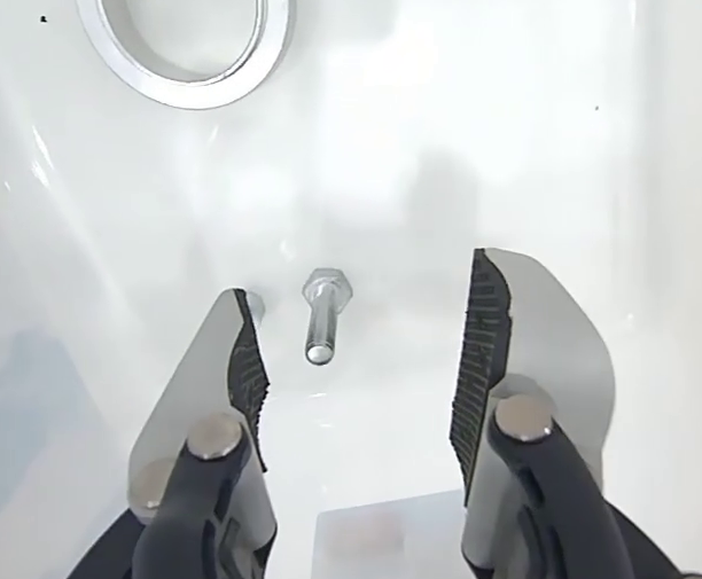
1. How far do you reckon the spot at (229, 179) is from the small bolt at (320, 319)?
Estimated: 4.9 cm.
2. What's the camera's distance to the spot at (229, 179)?
16.6 cm from the camera.
3. Tell me how far it is between the spot at (630, 296) and the spot at (229, 198).
The distance is about 13.4 cm.
4. With the spot at (574, 326) as zero, what's the depth of the spot at (475, 112)?
Approximately 5.5 cm.
5. Depth of the small bolt at (320, 319) from the viewer?
The small bolt at (320, 319) sits about 17.0 cm away.
6. how about the spot at (229, 198), is it farther than 7 cm from the camera
Yes
7. What is the depth value of the spot at (94, 181)?
Its depth is about 16.8 cm.
